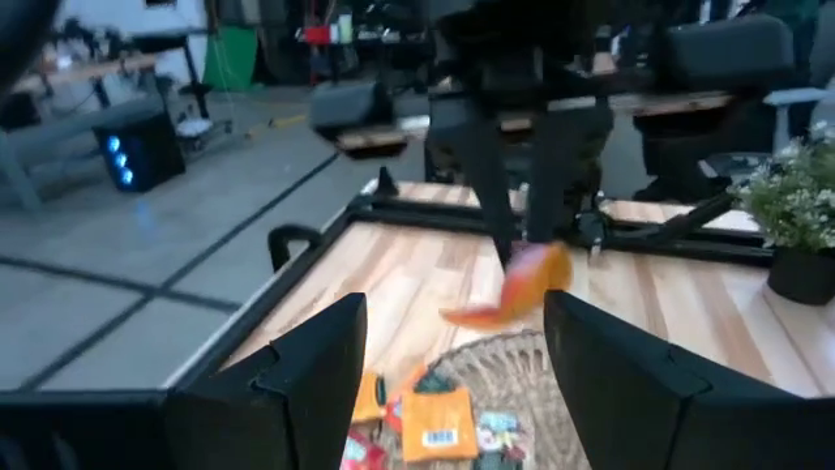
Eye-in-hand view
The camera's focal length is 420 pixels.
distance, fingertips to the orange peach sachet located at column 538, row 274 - 6 cm
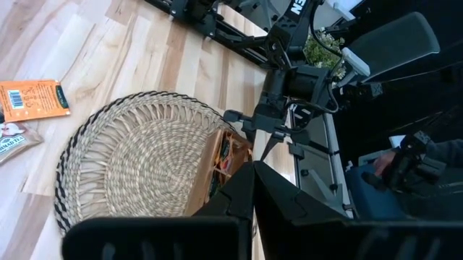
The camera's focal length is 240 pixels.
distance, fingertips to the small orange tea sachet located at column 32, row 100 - 40 cm
